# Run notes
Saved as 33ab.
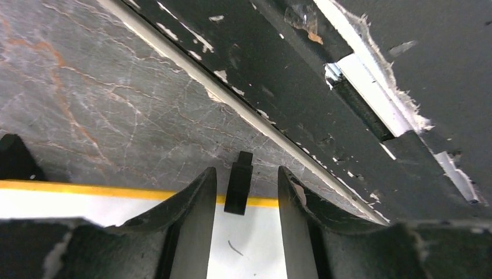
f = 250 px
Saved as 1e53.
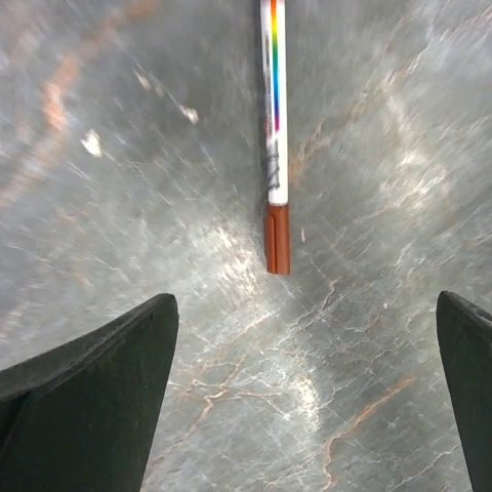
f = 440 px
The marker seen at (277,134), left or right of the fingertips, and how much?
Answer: 14 mm left.
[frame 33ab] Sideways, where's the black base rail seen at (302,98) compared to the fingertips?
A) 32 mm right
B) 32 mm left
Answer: A)
